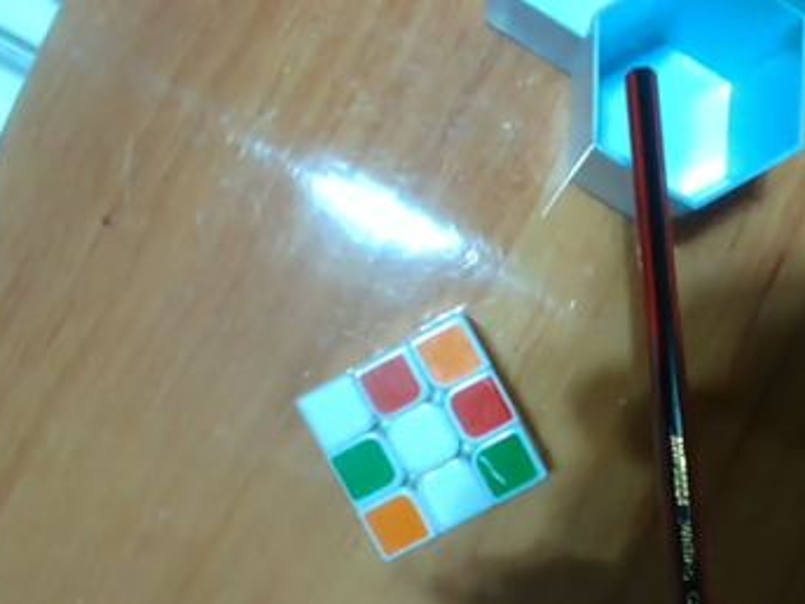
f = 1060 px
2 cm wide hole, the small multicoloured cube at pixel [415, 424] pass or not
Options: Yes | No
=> No
